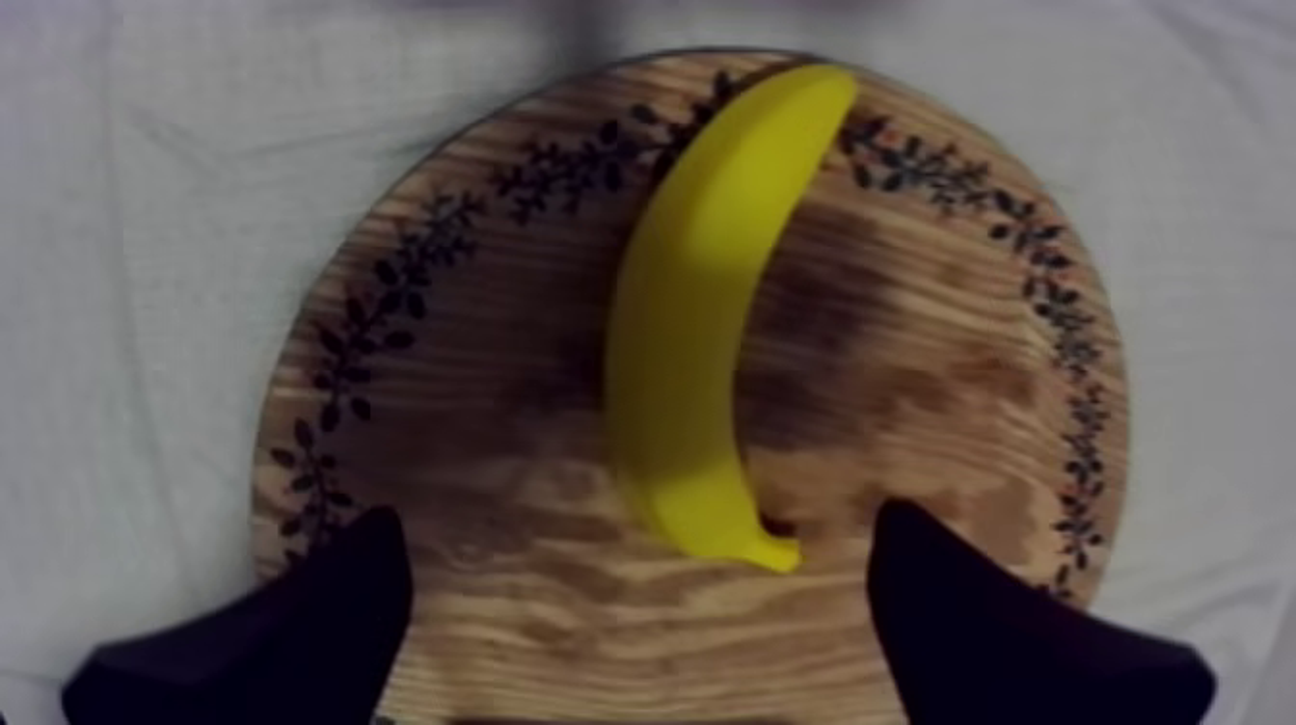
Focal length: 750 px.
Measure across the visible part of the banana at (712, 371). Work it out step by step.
Physical size ≈ 12.2 cm
Opposite edges: (691, 553), (745, 89)
Size in the image = √((745 - 691)² + (553 - 89)²) = 467 px
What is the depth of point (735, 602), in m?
0.235
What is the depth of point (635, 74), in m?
0.185
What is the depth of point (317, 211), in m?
0.186
